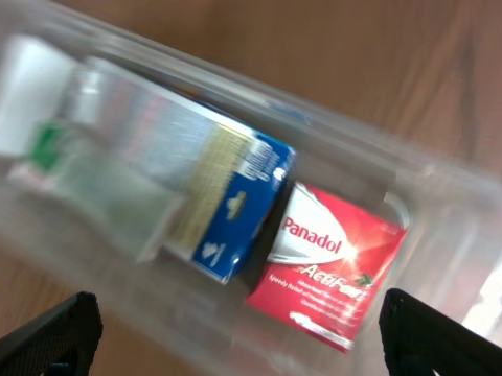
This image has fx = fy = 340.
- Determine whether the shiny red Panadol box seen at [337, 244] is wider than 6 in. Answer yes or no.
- No.
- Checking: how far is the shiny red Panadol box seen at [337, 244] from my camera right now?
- 8.1 in.
